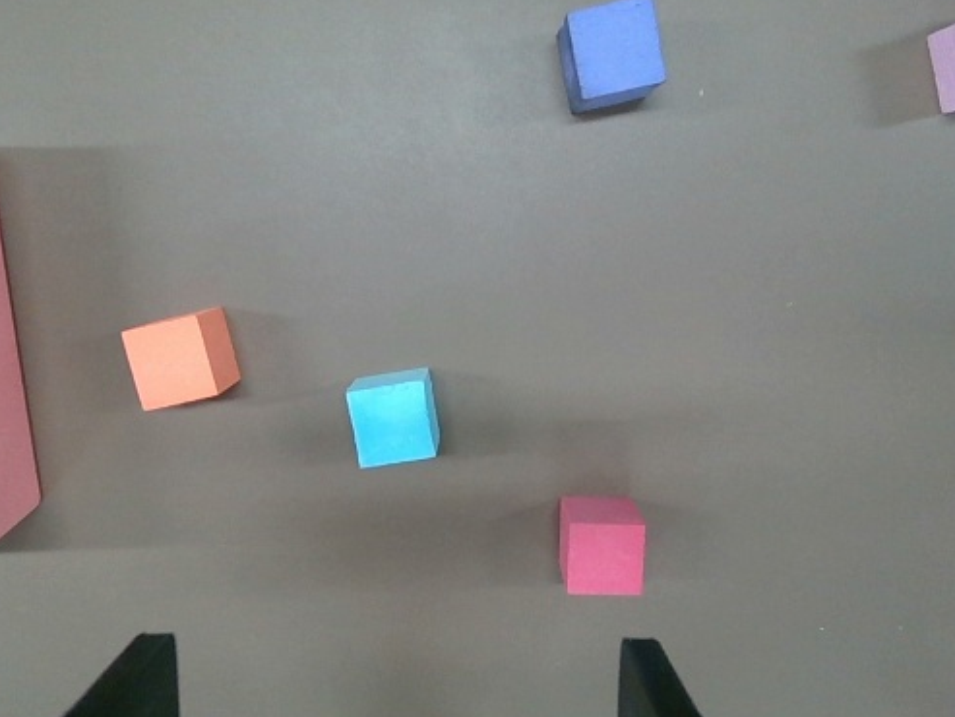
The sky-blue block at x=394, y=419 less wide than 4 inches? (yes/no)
yes
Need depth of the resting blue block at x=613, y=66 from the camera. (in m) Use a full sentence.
The z-distance from the camera to the resting blue block at x=613, y=66 is 0.510 meters.
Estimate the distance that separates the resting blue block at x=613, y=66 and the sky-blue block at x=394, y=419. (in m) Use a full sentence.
As the crow flies, the resting blue block at x=613, y=66 to the sky-blue block at x=394, y=419 is 0.290 meters.
